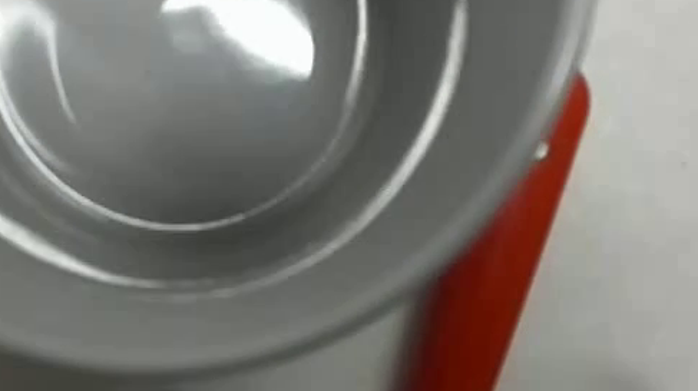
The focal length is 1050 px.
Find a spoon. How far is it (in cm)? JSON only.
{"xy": [477, 327], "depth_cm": 18.9}
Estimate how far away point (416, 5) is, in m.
0.162
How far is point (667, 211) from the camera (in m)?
0.196
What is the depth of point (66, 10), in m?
0.187
